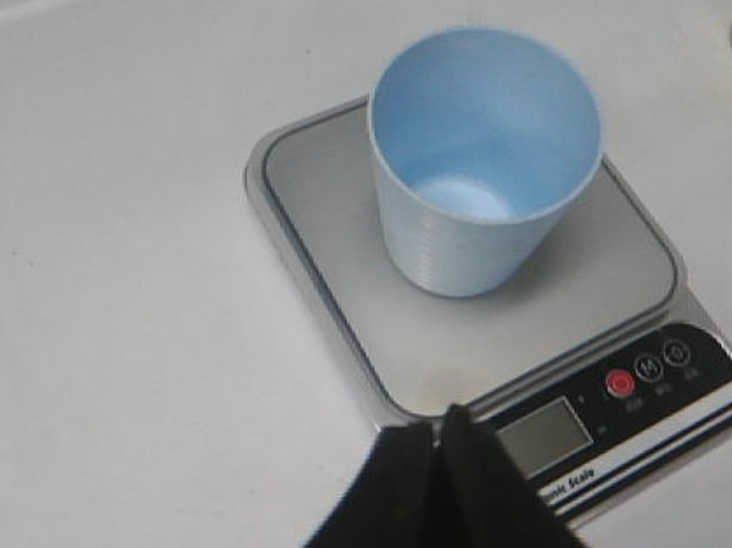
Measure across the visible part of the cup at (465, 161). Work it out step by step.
Actual size: about 7.2 cm
Endpoints: (373, 172), (599, 147)
Size in pixels = sqrt((599 - 373)^2 + (172 - 147)^2) = 227 px
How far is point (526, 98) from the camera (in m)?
0.298
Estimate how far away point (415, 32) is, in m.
0.433
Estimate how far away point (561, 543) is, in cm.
8.5
